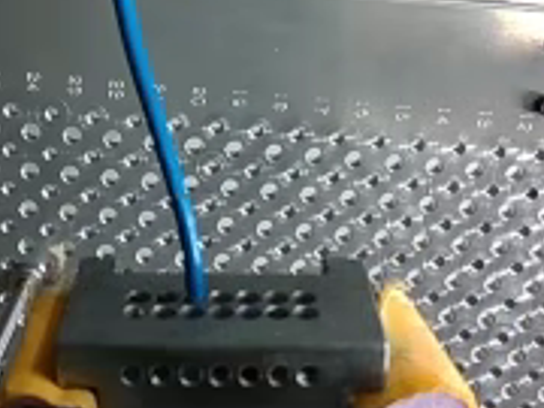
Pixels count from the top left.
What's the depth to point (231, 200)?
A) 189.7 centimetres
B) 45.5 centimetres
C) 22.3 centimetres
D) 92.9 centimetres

B) 45.5 centimetres

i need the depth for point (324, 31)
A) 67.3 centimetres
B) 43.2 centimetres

B) 43.2 centimetres

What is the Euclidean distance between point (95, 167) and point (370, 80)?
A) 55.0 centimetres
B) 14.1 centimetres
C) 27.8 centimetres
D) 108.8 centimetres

B) 14.1 centimetres

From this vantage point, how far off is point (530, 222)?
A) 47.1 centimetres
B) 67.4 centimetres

A) 47.1 centimetres

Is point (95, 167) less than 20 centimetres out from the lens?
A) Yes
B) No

B) No

